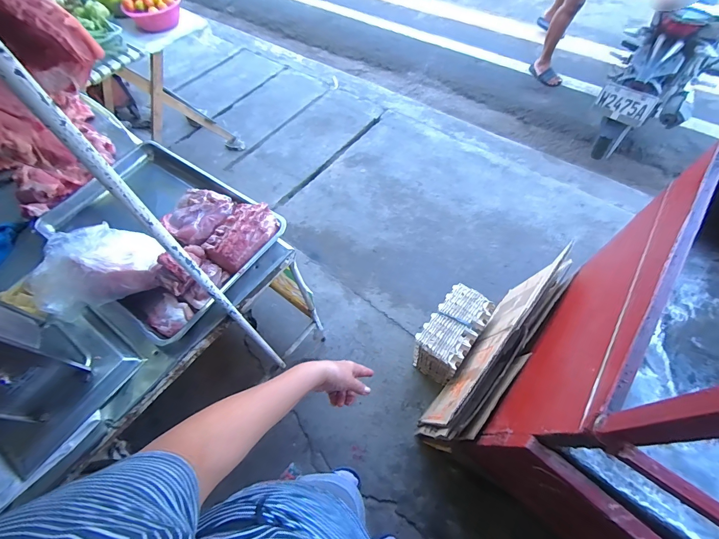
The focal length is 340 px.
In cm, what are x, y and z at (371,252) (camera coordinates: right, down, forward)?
(6.0, -8.5, 167.1)

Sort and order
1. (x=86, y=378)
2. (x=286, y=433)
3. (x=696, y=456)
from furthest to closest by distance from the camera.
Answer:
1. (x=286, y=433)
2. (x=86, y=378)
3. (x=696, y=456)

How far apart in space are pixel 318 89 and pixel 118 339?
2.19m

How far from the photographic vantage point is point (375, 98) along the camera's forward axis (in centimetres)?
233.2

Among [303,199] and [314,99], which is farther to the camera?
[314,99]

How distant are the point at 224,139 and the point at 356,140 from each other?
0.83 m

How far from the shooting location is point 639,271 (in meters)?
0.55

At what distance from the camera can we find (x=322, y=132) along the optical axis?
2180 millimetres

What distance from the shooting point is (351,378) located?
58.3 centimetres

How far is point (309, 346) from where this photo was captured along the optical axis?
1404 millimetres

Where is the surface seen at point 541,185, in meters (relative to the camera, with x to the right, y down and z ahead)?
(0.991, -0.457, 1.832)

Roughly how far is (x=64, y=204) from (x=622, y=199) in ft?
7.64

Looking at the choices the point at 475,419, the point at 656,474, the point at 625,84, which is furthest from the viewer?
the point at 625,84

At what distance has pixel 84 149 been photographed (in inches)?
14.21

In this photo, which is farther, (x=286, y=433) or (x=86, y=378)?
(x=286, y=433)

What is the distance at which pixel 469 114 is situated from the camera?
2.36m

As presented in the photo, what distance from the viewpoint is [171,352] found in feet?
2.40

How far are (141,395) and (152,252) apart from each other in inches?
11.88

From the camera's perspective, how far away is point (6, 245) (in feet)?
2.96

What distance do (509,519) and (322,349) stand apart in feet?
2.85

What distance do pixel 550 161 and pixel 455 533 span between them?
1.81 metres

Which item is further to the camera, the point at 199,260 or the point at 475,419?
the point at 475,419

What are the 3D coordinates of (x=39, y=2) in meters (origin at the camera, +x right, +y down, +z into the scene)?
(-0.431, -0.359, 0.453)
